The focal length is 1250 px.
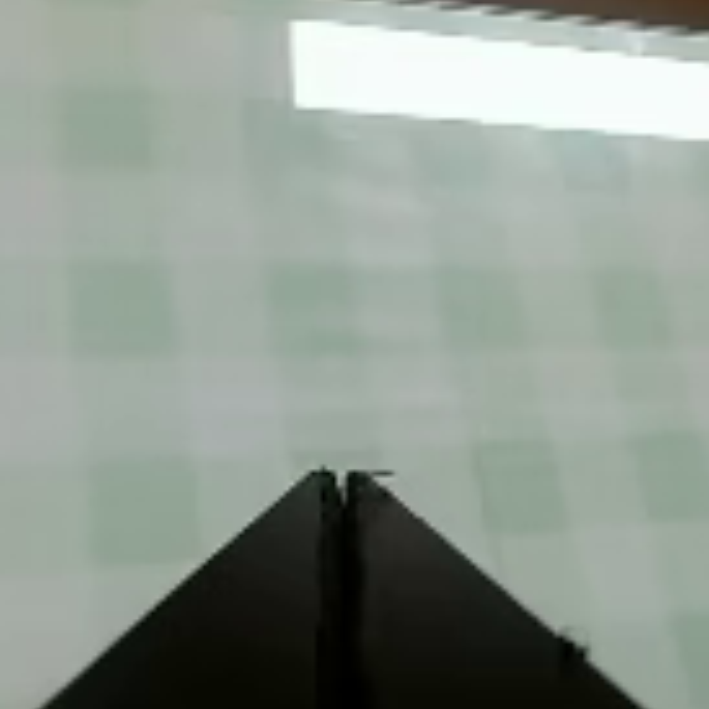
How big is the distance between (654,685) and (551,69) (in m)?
0.290

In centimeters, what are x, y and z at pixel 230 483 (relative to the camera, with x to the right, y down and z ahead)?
(-4.6, 4.8, 45.9)

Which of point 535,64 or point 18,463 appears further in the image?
point 535,64

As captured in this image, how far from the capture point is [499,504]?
49.8 cm

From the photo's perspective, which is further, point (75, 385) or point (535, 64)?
point (535, 64)

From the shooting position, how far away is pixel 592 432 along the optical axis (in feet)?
1.733

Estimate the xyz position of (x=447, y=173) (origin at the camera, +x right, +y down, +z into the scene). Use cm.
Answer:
(4.1, -8.1, 55.2)

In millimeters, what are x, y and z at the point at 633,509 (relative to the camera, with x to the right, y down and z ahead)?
(117, 65, 522)

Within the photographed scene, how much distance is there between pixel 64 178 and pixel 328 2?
0.523ft

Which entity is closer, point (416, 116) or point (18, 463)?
point (18, 463)

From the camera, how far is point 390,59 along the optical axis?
0.564m

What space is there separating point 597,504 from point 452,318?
98mm

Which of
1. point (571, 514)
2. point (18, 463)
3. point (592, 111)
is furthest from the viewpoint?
point (592, 111)

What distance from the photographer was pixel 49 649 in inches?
16.33

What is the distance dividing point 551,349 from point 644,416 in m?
0.051

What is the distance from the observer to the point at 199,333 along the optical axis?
0.478 metres

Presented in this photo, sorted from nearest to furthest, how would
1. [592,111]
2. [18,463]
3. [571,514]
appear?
[18,463]
[571,514]
[592,111]

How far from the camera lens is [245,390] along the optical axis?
0.476m

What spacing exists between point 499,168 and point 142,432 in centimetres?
21.3

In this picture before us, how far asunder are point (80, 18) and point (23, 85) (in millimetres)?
43

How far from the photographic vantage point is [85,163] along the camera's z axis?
0.487 meters

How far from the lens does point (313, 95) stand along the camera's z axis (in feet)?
1.774

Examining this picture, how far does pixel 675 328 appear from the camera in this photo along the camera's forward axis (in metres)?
0.567
